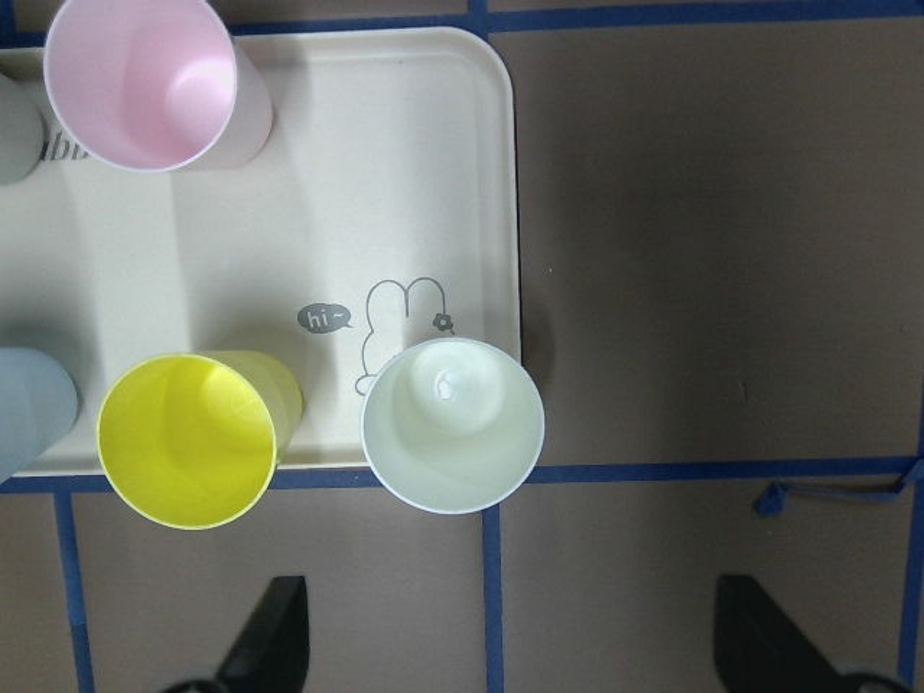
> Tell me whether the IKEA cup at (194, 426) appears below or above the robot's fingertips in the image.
Above.
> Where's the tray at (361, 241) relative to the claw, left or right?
Left.
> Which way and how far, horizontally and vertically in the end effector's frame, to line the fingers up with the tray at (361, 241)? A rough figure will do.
Left: 7 cm and up: 9 cm.
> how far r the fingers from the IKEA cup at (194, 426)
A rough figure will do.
23 cm.
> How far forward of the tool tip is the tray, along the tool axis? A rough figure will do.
20 cm.
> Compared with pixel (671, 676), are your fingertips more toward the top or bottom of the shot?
Top.
